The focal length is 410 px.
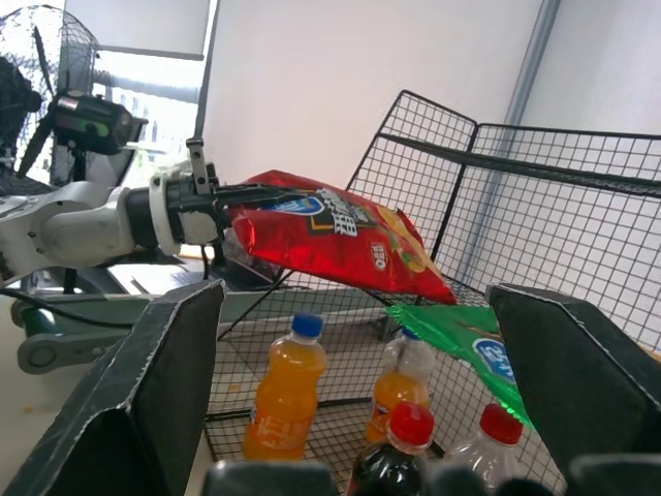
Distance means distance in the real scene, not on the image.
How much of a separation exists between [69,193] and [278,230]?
18.9cm

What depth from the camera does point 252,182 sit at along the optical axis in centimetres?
33.0

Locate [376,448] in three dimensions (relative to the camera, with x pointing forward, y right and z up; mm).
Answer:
(293, 37, -146)

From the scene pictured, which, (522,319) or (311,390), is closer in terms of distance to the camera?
(522,319)

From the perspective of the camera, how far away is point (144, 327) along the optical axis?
0.070 metres

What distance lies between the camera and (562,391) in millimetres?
74

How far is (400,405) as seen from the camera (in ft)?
0.959

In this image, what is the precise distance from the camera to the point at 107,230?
323mm

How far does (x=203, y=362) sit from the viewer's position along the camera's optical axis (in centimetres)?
8.4

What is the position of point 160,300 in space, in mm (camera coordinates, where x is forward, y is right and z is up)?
(79, -32, -10)

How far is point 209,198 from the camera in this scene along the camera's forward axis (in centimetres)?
31.8

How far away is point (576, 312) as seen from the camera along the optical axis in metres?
0.073

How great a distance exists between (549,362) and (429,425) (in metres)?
0.235

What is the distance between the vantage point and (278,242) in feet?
0.923

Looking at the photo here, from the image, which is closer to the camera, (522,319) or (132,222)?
(522,319)

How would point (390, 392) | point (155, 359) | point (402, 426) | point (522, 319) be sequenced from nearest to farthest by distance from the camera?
point (155, 359)
point (522, 319)
point (402, 426)
point (390, 392)

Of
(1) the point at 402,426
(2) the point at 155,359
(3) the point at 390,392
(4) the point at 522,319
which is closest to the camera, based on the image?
(2) the point at 155,359

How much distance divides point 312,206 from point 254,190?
0.153 ft

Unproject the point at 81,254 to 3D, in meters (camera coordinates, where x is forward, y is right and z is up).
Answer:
(0.333, -0.202, -0.006)

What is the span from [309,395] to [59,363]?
24.2 centimetres

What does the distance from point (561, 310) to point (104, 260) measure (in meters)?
0.357

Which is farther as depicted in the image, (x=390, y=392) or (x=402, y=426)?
(x=390, y=392)

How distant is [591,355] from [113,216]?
33.3cm
